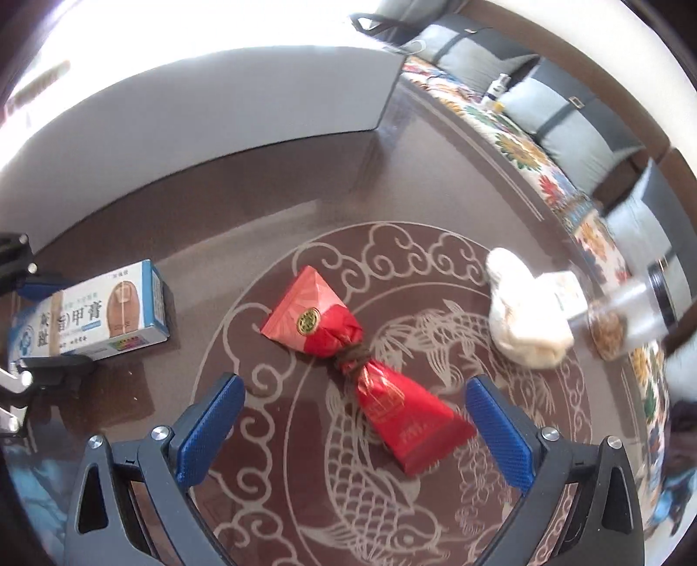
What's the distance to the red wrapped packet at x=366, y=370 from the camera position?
Around 0.124 m

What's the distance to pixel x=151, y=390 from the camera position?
Around 0.108 m

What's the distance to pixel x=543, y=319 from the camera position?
Around 0.140 m

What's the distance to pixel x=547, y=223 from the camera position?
Around 0.292 m

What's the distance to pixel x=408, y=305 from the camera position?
Around 0.172 m

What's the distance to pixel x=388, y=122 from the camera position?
Around 0.282 m

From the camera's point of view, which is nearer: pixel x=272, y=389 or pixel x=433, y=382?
Pixel x=272, y=389

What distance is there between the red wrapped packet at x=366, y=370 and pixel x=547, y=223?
Around 0.343 m

